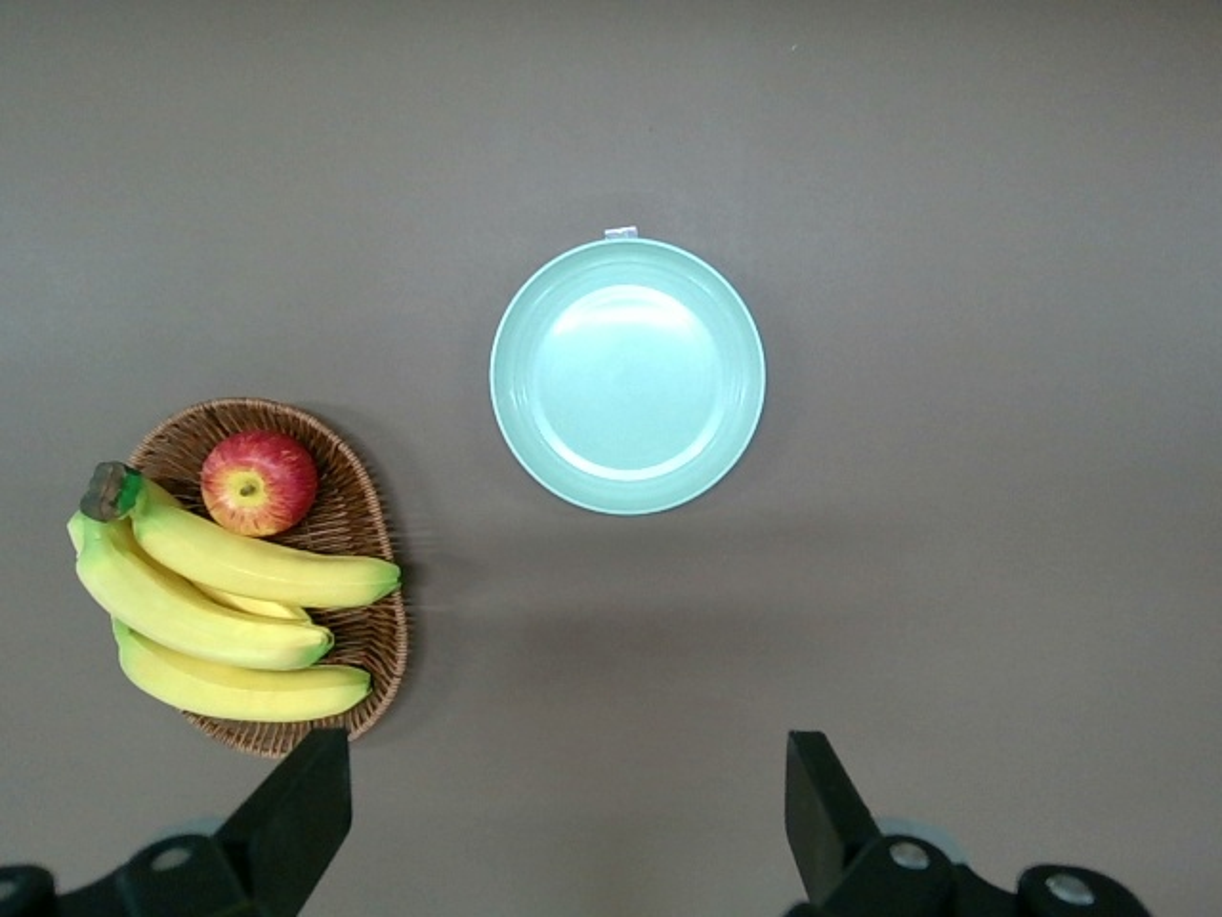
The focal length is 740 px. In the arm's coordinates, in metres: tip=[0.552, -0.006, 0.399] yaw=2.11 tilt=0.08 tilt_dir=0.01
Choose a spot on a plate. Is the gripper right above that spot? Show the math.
Plate: at (625, 377)
Going straight down, the gripper lands at: (623, 468)
Gap right in the picture ≈ 0.002 m
Gap up in the picture ≈ 0.068 m
Picture right, in the arm's axes = (cos(yaw), sin(yaw)) = (cos(2.11), sin(2.11)) = (-0.513, 0.858)
Picture up, in the arm's axes = (-sin(yaw), cos(yaw)) = (-0.858, -0.513)
Move = gap right * picture right + gap up * picture up = 0.002 * (-0.513, 0.858) + 0.068 * (-0.858, -0.513) = (-0.059, -0.033) m
New position = tip + move = (0.552, -0.006) + (-0.059, -0.033) = (0.493, -0.039) m
Distance to move = sqrt((-0.059)^2 + (-0.033)^2) = 0.068 m
Lined up (within 0.02 m)? 0.068 >= 0.02, so no
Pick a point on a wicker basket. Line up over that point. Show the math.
Wicker basket: at (346, 524)
Going straight down, the gripper lands at: (623, 468)
Gap right in the picture ≈ -0.210 m
Gap up in the picture ≈ -0.037 m
Picture right, in the arm's axes = (cos(yaw), sin(yaw)) = (cos(2.11), sin(2.11)) = (-0.513, 0.858)
Picture up, in the arm's axes = (-sin(yaw), cos(yaw)) = (-0.858, -0.513)
Move = gap right * picture right + gap up * picture up = -0.210 * (-0.513, 0.858) + (-0.037) * (-0.858, -0.513) = (0.139, -0.161) m
New position = tip + move = (0.552, -0.006) + (0.139, -0.161) = (0.691, -0.167) m
Distance to move = sqrt(0.139^2 + (-0.161)^2) = 0.213 m
Lined up before moving (within 0.02 m)? 0.213 >= 0.02, so no
